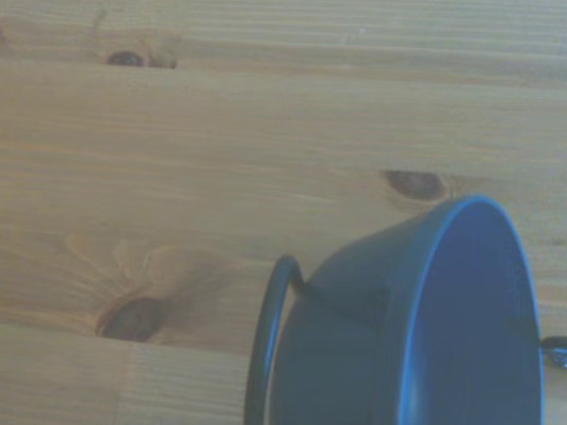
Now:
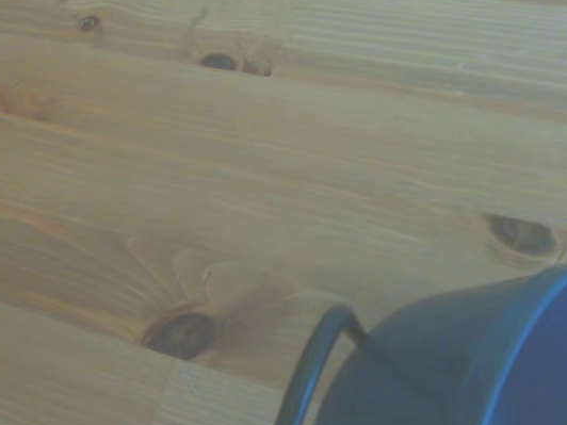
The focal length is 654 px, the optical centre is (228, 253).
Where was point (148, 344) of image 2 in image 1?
[103, 333]
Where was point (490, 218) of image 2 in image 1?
[387, 174]
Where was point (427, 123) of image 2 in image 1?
[323, 96]
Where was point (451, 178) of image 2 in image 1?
[350, 143]
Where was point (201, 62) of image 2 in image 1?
[108, 61]
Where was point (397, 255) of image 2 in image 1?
[314, 218]
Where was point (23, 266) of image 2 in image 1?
out of view
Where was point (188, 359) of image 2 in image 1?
[143, 341]
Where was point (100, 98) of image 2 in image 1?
[14, 107]
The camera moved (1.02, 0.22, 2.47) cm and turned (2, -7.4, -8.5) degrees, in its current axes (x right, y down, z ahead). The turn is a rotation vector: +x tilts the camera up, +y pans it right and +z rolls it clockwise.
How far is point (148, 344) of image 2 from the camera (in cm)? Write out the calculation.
Match in image 1: (103, 333)
Lens distortion: small
With the camera's turn undone = (103, 333) rotated by (-2, 7.4, 8.5) degrees = (176, 342)
Shift in x = 176 - 148 = 28 px
Pixels from centre = 176 - 228 = -52 px
Depth = (focal length × move right - pixels from centre × move ahead) / shift = (654 × 1.02 - (-52) × 2.47) / 28 = (667.08 - (-128.44)) / 28 = 795.52 / 28 = 28.4 cm
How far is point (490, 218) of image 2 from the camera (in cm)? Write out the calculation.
Match in image 1: (387, 174)
Lens distortion: small
With the camera's turn undone = (387, 174) rotated by (-2, 7.4, 8.5) degrees = (488, 226)
Shift in y = 226 - 218 = 8 px, too small to triangulate
Estimated depth ≈ 26.3 cm
